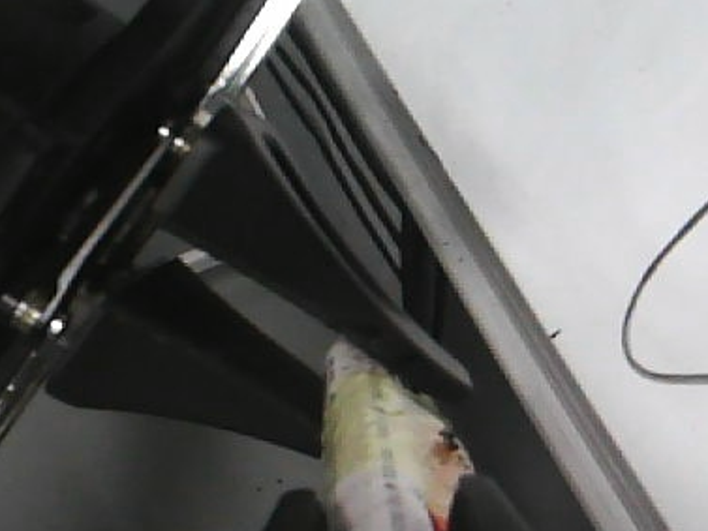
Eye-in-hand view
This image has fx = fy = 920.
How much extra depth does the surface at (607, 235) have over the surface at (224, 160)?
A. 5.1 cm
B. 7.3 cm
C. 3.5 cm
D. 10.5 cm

D

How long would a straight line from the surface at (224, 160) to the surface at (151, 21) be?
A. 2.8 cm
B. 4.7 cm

A

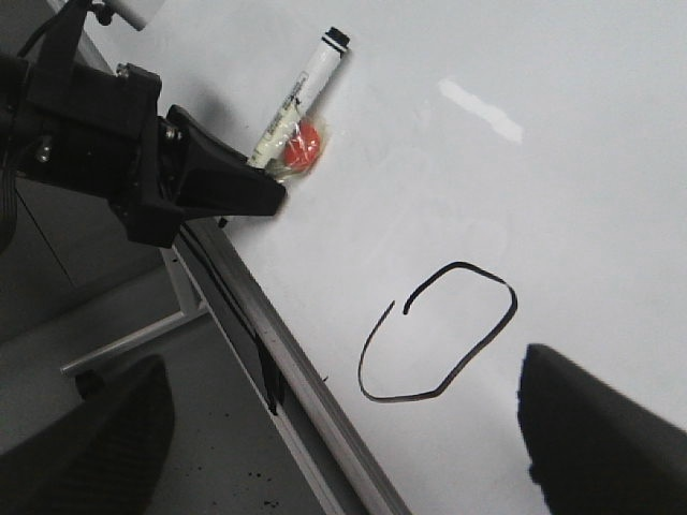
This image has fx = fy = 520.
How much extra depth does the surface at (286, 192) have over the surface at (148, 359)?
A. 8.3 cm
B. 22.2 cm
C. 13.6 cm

B

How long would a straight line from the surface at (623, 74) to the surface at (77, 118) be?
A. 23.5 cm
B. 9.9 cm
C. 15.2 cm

A

